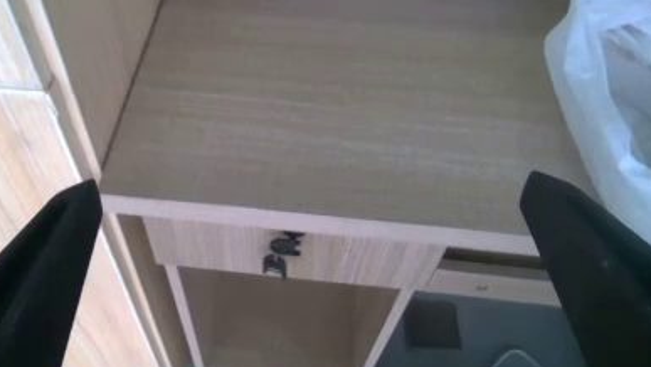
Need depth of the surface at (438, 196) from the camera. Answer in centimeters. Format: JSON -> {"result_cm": 50.2}
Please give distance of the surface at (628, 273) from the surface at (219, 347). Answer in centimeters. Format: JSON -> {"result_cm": 95.5}
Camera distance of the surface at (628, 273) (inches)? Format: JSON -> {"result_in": 4.0}
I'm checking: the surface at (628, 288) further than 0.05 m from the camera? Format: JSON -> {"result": true}
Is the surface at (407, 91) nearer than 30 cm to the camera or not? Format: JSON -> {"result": false}
